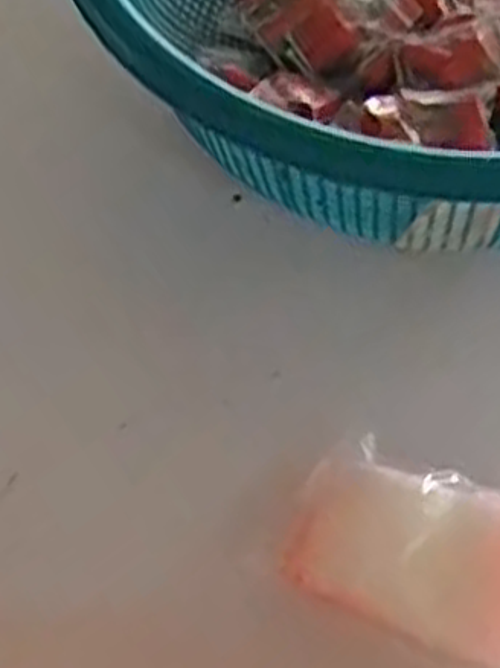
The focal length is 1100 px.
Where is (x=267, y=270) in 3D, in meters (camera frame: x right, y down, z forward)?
(0.007, -0.026, 0.453)

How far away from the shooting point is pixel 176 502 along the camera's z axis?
396 millimetres

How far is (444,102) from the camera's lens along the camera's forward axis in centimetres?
44.2

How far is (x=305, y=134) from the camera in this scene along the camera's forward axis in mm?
318

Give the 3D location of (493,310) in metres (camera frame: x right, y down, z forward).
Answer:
(0.102, -0.010, 0.460)

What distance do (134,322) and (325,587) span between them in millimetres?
143

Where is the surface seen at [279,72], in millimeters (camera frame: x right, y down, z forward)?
(13, -112, 465)

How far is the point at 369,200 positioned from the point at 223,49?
0.146 meters

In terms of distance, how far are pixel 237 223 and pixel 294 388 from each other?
7.1 centimetres

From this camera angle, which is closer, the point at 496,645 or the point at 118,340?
the point at 496,645

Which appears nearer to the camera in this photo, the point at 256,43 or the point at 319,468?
the point at 319,468

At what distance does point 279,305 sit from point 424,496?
0.116 m

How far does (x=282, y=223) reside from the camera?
45.2cm

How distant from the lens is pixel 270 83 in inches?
18.07

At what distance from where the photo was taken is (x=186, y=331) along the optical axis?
0.452 metres

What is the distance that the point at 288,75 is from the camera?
465 millimetres

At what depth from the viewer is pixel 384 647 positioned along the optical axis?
1.154 ft

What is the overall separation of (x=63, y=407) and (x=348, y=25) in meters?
0.203

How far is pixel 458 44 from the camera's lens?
448 mm

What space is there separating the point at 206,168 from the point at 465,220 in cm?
12.5
